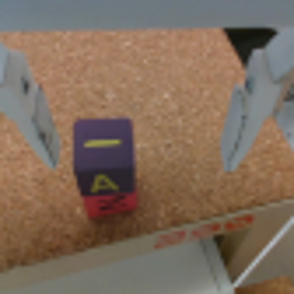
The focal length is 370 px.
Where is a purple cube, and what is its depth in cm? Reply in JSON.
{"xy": [106, 162], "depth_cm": 20.1}
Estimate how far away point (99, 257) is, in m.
0.26
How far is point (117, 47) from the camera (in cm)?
35.1
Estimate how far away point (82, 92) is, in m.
0.32
